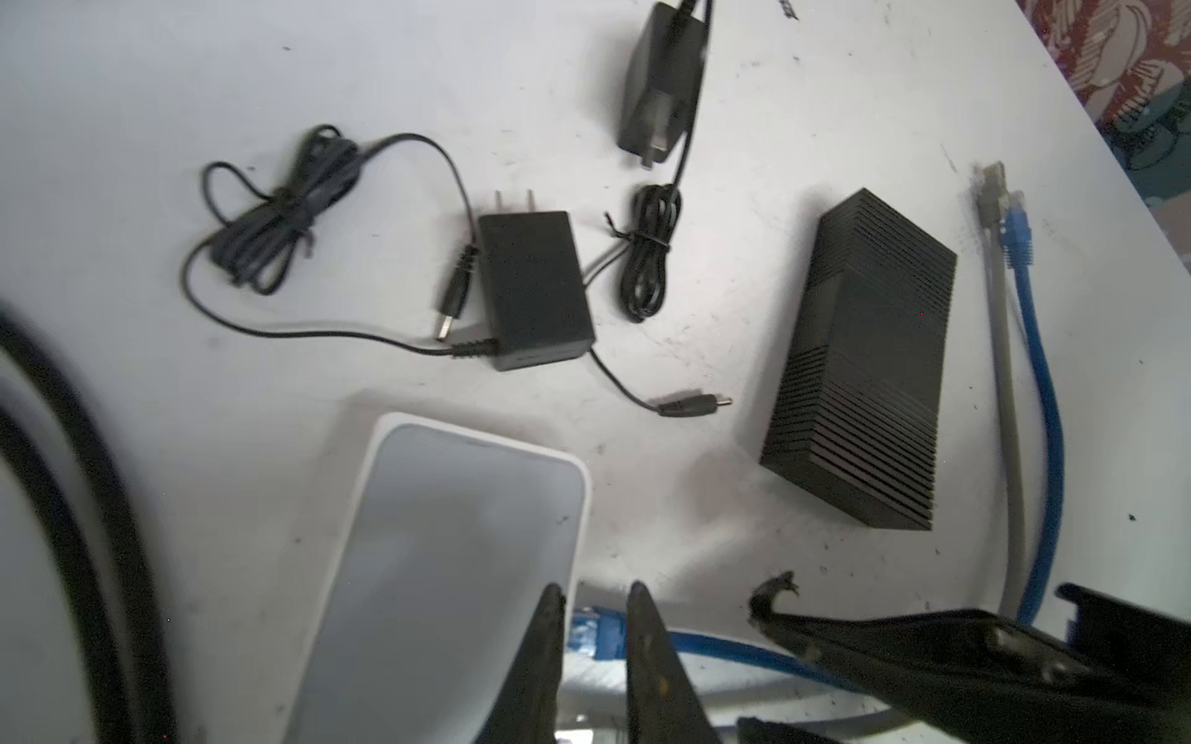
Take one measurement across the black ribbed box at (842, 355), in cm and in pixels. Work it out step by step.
Actual span: about 7.2 cm
Opposite edges: (788, 350), (943, 365)
Span in pixels = sqrt((943 - 788)^2 + (365 - 350)^2) = 156 px
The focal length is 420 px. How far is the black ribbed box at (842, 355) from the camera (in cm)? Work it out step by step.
Depth = focal length * actual span / span in pixels = 420 * 7.2 / 156 = 19.4 cm
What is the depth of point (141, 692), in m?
0.110
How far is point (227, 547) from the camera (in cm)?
12.5
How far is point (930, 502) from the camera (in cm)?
17.4
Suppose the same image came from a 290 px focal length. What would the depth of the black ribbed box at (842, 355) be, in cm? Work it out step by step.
Depth = focal length * actual span / span in pixels = 290 * 7.2 / 156 = 13.4 cm
